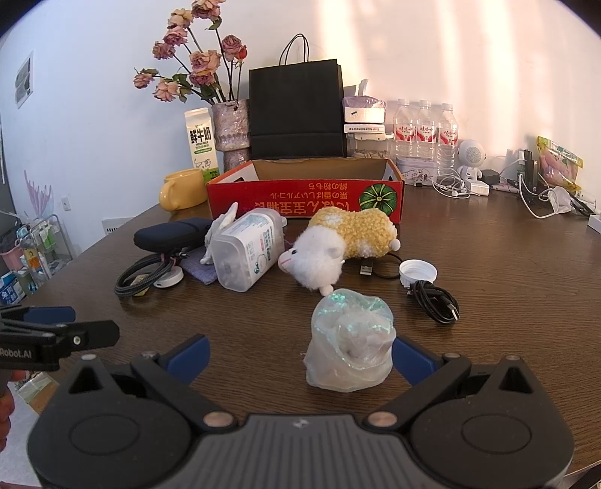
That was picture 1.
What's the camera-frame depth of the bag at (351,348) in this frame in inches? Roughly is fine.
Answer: 6
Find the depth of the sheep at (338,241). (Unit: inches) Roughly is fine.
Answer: 11
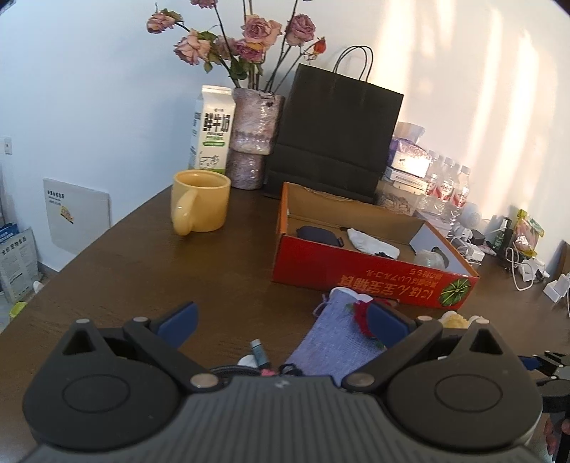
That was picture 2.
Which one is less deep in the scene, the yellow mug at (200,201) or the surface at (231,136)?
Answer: yellow mug at (200,201)
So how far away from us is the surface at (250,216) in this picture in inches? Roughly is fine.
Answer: 20
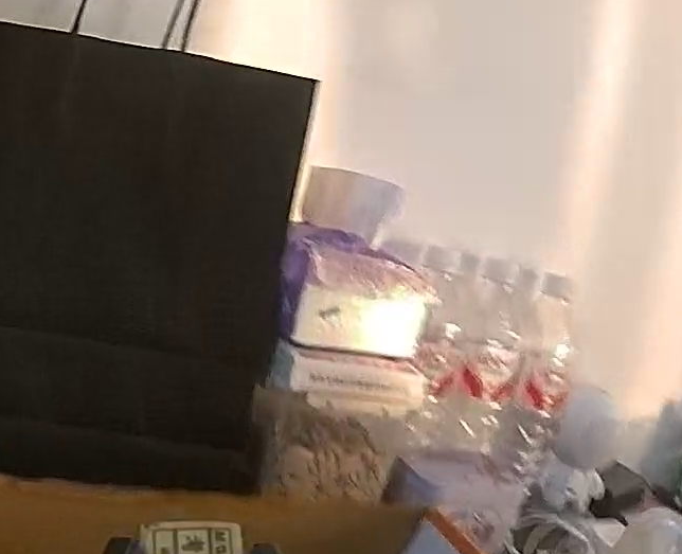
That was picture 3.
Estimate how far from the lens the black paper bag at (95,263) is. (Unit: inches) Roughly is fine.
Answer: 20
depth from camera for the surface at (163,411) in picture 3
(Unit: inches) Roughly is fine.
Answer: 21
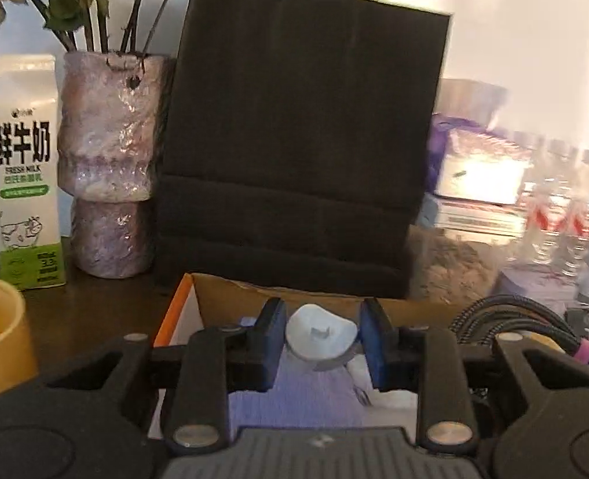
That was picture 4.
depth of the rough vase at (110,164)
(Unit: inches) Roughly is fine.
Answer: 16
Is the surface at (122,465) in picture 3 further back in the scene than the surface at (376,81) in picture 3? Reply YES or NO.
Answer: NO
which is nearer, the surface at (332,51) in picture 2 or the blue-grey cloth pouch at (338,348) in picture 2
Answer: blue-grey cloth pouch at (338,348) in picture 2
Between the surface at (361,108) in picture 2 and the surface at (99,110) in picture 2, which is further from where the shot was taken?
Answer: surface at (99,110) in picture 2
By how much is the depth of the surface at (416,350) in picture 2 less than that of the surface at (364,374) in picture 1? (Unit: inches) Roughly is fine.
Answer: 3
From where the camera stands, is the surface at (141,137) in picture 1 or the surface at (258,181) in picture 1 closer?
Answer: surface at (258,181) in picture 1
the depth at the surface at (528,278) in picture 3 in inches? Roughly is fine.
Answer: 28
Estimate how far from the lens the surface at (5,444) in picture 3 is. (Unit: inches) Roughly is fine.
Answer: 20
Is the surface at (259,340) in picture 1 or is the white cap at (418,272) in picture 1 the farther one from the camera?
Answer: white cap at (418,272) in picture 1
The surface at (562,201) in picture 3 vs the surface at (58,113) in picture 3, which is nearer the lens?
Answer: surface at (58,113) in picture 3
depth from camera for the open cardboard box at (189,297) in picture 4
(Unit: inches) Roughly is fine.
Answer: 13
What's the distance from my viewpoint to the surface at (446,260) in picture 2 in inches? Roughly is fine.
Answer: 17
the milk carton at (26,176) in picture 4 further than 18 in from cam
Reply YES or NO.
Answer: NO
